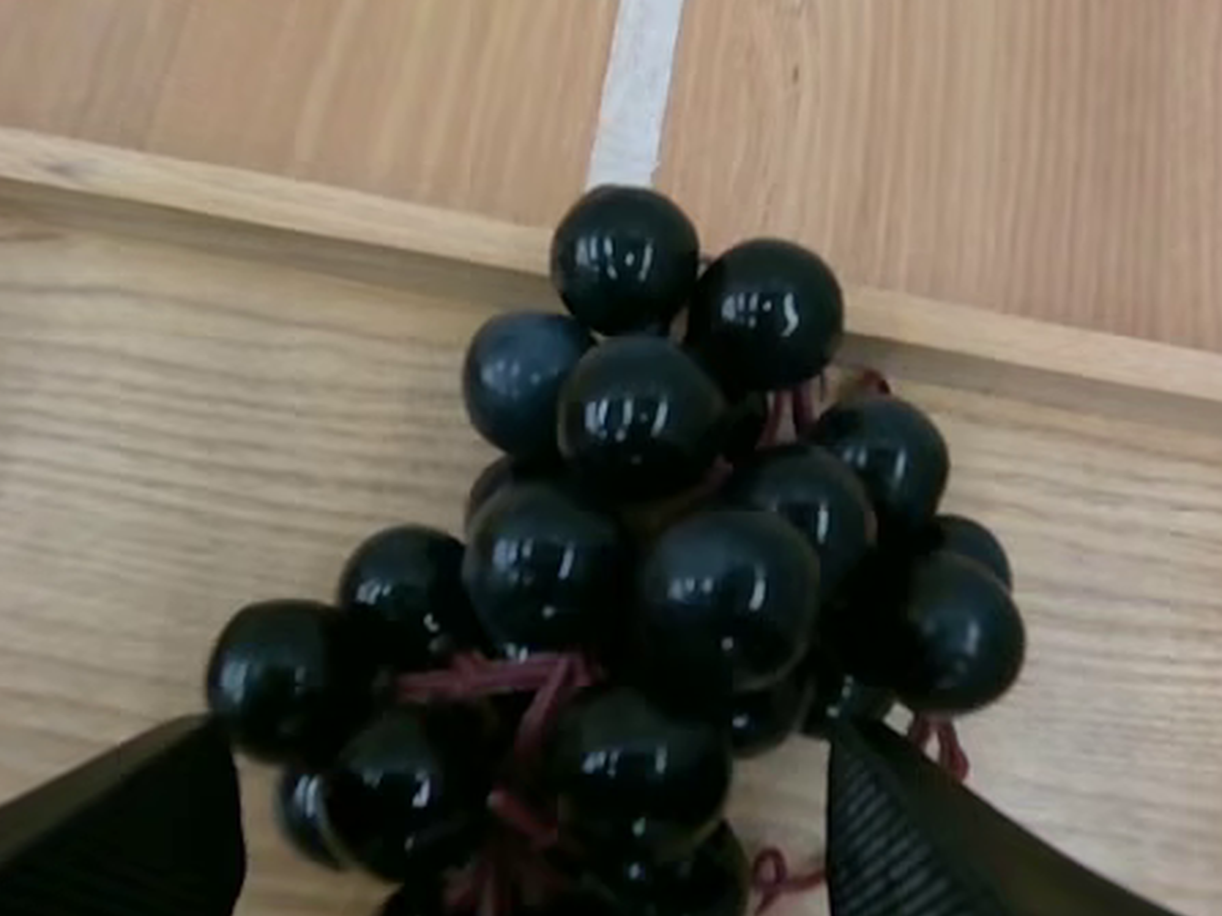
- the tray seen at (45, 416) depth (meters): 0.166
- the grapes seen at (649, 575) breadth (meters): 0.020
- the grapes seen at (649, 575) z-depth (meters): 0.115
